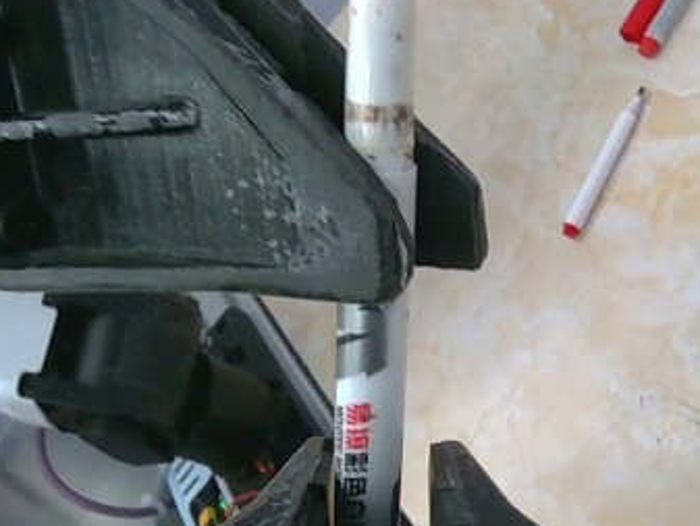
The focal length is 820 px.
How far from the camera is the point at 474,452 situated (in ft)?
1.318

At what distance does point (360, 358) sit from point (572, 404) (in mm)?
287

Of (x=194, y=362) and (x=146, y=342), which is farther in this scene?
(x=194, y=362)

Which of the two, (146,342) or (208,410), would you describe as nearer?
(146,342)

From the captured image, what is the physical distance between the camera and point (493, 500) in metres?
0.110

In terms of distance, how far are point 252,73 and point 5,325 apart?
1.120 feet

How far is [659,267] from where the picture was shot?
377mm

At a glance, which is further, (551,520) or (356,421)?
(551,520)

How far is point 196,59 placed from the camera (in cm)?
11.1

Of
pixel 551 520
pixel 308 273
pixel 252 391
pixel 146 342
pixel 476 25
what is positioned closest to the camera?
pixel 308 273

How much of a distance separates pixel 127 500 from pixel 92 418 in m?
0.201

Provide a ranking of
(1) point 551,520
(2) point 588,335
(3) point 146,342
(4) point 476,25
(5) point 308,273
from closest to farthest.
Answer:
1. (5) point 308,273
2. (1) point 551,520
3. (2) point 588,335
4. (3) point 146,342
5. (4) point 476,25

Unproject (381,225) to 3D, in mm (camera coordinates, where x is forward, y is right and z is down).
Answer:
(99, 4, -4)

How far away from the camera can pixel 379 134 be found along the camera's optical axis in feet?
0.344

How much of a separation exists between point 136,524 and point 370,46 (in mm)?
526

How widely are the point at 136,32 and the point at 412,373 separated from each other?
1.160 ft

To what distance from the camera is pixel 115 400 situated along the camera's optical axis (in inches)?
15.69

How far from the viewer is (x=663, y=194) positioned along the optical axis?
392 millimetres

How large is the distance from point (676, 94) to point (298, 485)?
363 millimetres

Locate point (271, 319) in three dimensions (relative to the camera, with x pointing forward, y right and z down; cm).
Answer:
(55.8, -5.3, 3.9)

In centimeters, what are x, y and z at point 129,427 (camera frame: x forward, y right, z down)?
(40.8, -11.0, 8.2)

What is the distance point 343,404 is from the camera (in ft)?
0.390

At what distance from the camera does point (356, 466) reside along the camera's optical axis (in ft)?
0.392
